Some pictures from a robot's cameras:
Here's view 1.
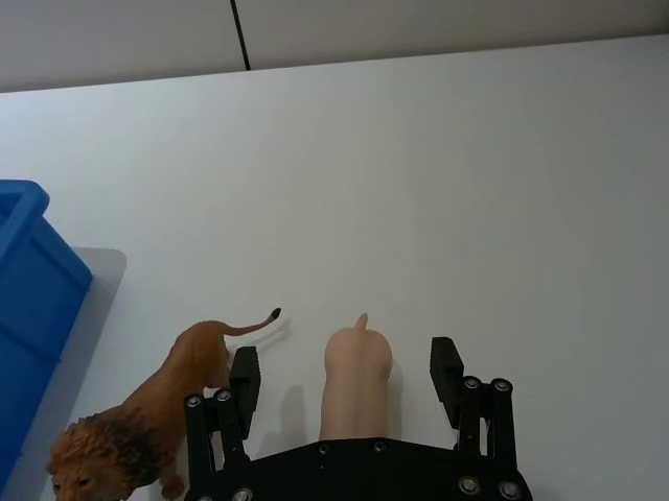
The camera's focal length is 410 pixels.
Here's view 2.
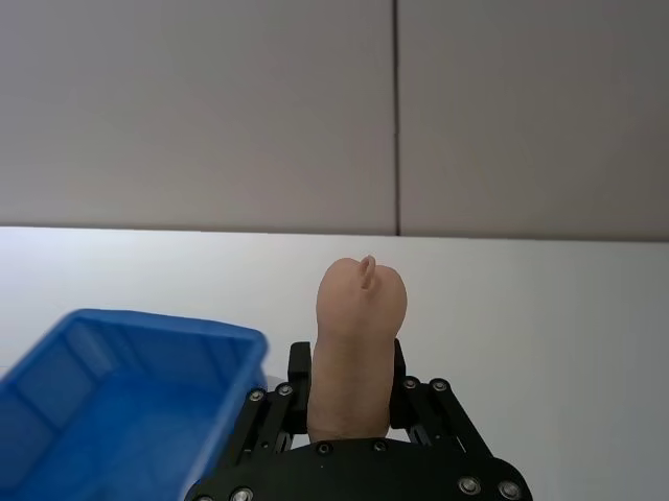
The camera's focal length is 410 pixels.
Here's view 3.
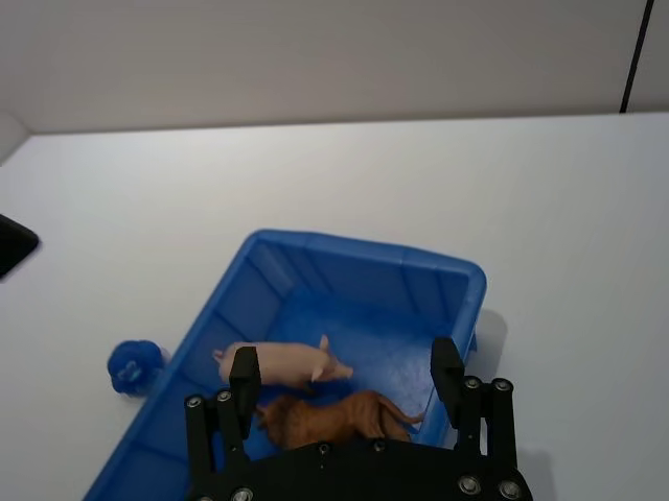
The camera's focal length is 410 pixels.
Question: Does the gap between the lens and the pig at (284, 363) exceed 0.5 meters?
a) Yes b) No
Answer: b) No

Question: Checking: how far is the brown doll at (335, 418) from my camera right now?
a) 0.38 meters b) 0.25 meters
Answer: b) 0.25 meters

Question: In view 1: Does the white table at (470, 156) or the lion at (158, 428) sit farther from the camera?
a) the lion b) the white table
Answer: b) the white table

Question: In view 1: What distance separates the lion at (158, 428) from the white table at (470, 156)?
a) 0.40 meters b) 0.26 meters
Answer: b) 0.26 meters

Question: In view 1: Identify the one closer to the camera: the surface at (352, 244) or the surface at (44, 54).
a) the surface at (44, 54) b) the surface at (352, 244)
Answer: b) the surface at (352, 244)

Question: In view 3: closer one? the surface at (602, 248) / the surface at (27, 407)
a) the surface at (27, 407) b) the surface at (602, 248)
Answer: b) the surface at (602, 248)

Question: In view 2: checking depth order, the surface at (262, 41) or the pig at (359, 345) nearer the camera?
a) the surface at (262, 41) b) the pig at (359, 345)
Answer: b) the pig at (359, 345)

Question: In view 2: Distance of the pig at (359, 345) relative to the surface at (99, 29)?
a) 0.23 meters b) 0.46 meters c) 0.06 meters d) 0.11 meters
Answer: b) 0.46 meters

